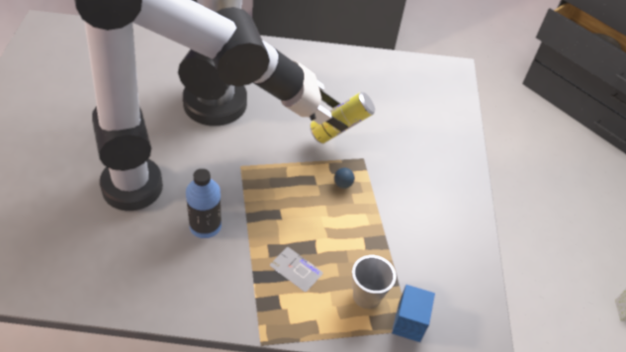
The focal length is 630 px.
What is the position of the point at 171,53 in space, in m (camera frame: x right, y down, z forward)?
(-0.343, -0.297, 1.506)

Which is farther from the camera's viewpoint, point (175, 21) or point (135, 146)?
point (135, 146)

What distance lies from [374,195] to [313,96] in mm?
252

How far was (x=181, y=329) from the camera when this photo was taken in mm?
1052

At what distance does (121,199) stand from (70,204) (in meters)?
0.110

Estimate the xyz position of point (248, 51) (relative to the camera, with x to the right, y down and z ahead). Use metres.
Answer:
(-0.104, -0.201, 1.011)

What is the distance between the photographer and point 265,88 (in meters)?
1.116

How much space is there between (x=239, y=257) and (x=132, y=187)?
9.76 inches

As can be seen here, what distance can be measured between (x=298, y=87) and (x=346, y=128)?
18.0cm

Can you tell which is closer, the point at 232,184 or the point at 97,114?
the point at 97,114

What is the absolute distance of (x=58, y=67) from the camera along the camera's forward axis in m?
1.441

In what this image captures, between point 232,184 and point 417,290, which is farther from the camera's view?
point 232,184

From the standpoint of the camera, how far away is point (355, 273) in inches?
42.81

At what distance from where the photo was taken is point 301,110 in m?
1.163

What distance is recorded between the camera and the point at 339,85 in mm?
1484

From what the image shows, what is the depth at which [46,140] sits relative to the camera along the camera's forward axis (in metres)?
1.294

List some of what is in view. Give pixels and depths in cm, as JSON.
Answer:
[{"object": "block", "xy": [413, 313], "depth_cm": 103.8}, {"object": "can", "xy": [344, 115], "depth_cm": 126.4}, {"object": "bottle", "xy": [204, 205], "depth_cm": 109.5}, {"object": "ball", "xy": [344, 178], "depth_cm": 125.0}]

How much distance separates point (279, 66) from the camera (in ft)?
3.577
